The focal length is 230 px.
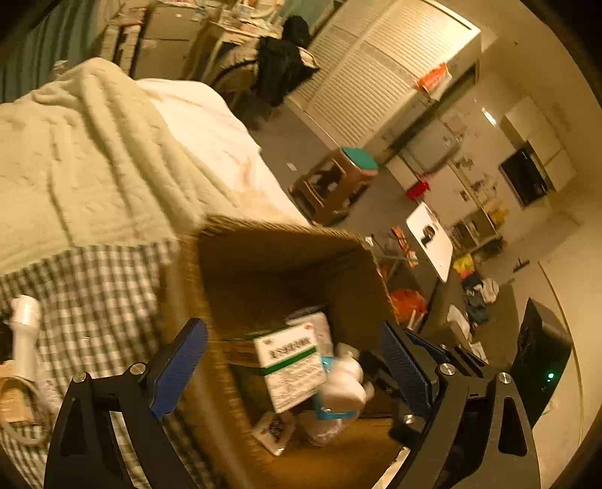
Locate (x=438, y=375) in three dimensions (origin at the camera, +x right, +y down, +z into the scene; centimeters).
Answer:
(5.4, 4.3, 6.5)

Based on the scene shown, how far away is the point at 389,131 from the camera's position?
193.9cm

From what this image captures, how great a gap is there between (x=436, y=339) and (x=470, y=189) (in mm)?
2289

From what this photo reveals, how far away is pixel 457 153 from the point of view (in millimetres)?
2302

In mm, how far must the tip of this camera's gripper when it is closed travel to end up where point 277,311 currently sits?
199

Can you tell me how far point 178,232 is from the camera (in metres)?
0.30

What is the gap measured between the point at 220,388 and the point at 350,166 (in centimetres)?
124.8

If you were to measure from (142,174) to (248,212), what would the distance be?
0.670ft

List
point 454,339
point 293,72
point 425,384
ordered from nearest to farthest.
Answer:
point 425,384, point 454,339, point 293,72

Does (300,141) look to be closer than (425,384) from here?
No

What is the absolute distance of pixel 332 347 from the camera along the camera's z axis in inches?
12.41

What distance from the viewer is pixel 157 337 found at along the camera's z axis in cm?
22.8

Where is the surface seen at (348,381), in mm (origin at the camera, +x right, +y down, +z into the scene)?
(63, 139, 230)

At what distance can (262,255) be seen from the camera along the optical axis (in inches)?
9.66

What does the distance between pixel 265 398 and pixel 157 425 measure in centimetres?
17.0

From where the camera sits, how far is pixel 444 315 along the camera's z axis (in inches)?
48.64

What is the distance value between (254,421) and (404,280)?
172.1 centimetres

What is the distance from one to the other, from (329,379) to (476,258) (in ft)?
11.35

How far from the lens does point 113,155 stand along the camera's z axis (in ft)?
0.84

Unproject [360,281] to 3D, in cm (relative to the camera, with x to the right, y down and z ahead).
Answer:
(8.9, 3.1, 29.8)

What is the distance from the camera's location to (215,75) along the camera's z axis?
124.4 cm

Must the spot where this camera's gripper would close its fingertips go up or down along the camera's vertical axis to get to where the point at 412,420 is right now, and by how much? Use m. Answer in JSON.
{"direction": "down", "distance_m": 0.060}

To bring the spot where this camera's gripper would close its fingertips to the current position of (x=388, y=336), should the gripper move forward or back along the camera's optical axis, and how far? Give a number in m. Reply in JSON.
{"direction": "back", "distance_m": 0.032}

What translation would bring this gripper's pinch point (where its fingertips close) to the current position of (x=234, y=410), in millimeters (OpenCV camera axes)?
(-35, 58, -14)

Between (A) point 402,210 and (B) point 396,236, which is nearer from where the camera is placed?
(B) point 396,236

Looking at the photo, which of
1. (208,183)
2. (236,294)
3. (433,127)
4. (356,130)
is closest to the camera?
(236,294)

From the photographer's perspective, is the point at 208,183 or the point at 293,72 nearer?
the point at 208,183
